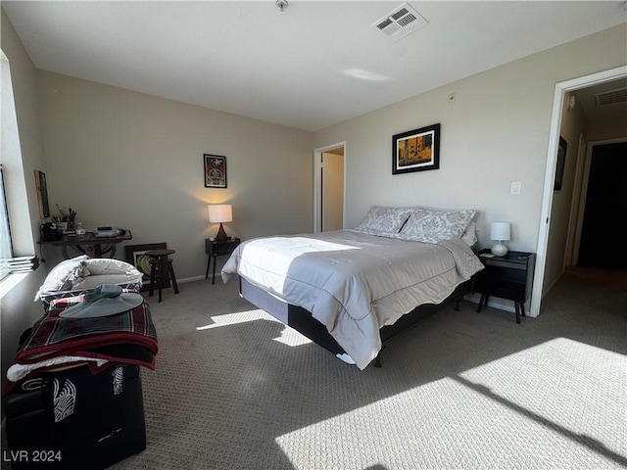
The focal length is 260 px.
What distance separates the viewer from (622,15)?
1.97 metres

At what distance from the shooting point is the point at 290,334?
232 cm

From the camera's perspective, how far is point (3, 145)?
6.37 feet

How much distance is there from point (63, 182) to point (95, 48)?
152 centimetres

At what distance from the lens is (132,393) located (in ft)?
3.79

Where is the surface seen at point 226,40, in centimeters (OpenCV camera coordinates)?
(-75, -168, 227)

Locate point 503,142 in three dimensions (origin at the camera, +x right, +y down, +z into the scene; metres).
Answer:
(1.99, -0.97, 2.76)

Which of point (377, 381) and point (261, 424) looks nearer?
point (261, 424)

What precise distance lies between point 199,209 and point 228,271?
155cm

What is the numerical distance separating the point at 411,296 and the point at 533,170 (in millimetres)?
1914

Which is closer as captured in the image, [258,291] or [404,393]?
[404,393]

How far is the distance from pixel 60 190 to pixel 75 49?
150 cm

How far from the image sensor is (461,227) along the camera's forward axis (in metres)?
2.77

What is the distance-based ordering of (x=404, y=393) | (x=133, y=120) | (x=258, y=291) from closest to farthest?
(x=404, y=393) < (x=258, y=291) < (x=133, y=120)

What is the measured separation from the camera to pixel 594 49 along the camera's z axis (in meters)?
2.20

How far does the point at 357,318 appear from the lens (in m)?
1.58

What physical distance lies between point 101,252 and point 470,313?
3.99 m

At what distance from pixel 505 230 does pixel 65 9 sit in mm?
4137

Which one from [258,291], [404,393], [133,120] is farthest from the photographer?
[133,120]

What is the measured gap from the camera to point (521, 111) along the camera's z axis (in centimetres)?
262

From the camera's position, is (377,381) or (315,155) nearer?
(377,381)

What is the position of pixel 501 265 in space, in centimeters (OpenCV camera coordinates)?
(181, 30, 253)

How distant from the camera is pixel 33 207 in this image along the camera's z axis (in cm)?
225
